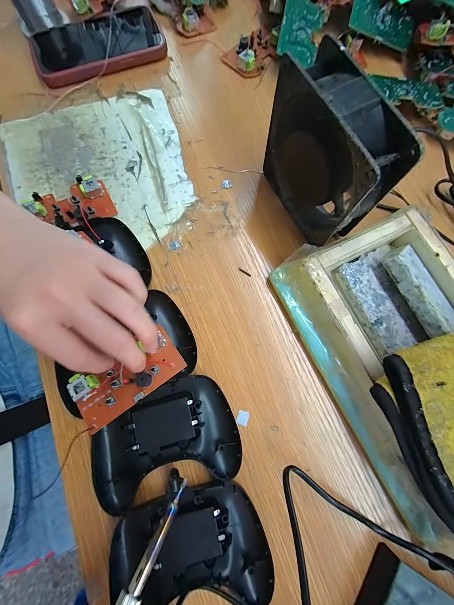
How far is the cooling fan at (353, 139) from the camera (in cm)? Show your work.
Edge pixels: (280, 60), (391, 189)
Real size ≈ 15.5 cm
Size in the image = √((391 − 280)² + (189 − 60)²) = 170 px
Focal length ≈ 240 px
Distance from the camera = focal length × real size / size in the image = 240 × 15.5 / 170 = 21.9 cm
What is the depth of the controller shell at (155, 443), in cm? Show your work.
Edge pixels: (91, 471), (236, 423)
Real size ≈ 13.8 cm
Size in the image = √((236 − 91)² + (471 − 423)²) = 153 px
Distance from the camera = focal length × real size / size in the image = 240 × 13.8 / 153 = 21.6 cm
